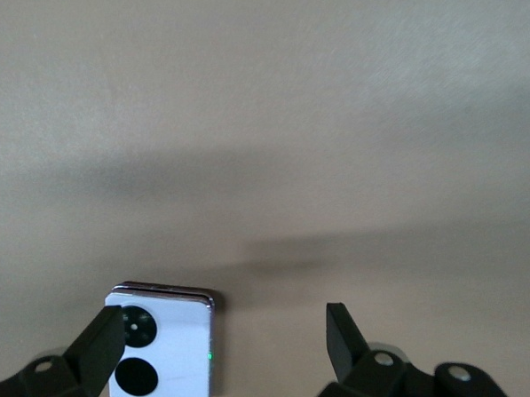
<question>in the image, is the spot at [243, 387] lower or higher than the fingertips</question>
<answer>The spot at [243, 387] is lower in the image.</answer>
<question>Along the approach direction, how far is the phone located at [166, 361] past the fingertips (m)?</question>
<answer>Still 0.065 meters.</answer>
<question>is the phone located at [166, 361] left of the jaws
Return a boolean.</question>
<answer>true</answer>
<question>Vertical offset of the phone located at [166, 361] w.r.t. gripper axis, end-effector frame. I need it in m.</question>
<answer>Around 0.071 meters down, I think.</answer>
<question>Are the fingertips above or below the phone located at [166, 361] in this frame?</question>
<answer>In the frame, the fingertips are above the phone located at [166, 361].</answer>
